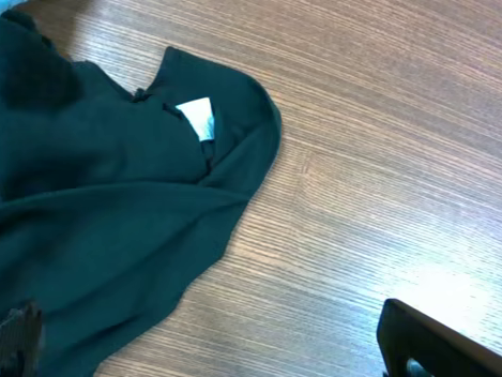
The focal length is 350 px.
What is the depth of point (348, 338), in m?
0.26
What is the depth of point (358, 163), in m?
0.27
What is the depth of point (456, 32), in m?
0.29
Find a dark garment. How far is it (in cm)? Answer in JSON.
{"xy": [86, 215], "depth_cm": 18.4}
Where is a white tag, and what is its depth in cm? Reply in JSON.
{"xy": [197, 116], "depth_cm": 22.9}
